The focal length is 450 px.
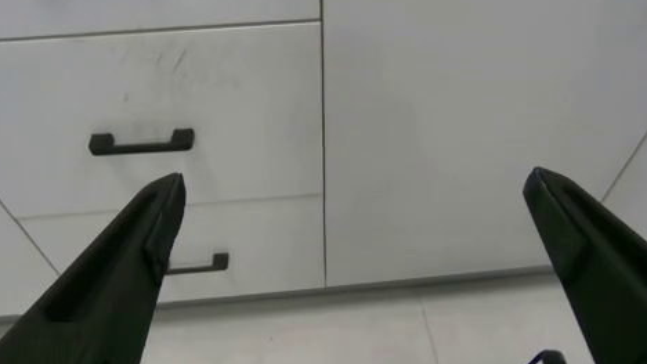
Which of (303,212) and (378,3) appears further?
(303,212)

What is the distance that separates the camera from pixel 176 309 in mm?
768

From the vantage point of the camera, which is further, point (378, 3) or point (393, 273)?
point (393, 273)

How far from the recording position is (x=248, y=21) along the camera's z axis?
0.400m

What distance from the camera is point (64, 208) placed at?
0.533 meters

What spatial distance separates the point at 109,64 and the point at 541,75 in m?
0.419

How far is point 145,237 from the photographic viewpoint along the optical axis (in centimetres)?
10.0

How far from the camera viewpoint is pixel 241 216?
0.565 meters

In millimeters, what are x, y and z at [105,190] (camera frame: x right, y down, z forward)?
(-250, 10, 518)

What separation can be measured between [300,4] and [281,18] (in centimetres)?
2.1

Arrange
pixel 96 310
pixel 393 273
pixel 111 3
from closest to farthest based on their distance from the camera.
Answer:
1. pixel 96 310
2. pixel 111 3
3. pixel 393 273

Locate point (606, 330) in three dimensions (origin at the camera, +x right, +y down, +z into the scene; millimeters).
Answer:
(59, 31, 91)

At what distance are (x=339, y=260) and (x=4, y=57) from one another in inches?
17.72

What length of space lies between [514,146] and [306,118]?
0.815 ft

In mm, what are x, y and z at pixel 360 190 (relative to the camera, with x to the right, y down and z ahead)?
(44, 11, 554)

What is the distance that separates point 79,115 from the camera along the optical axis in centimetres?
44.9

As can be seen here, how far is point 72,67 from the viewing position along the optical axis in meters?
0.416

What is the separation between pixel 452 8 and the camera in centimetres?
41.0

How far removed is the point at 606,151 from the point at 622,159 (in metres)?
0.033

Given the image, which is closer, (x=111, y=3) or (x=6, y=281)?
(x=111, y=3)

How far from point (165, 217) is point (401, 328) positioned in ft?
2.301

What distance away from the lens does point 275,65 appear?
430mm

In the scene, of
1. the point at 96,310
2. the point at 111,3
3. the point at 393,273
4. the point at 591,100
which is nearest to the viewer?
the point at 96,310
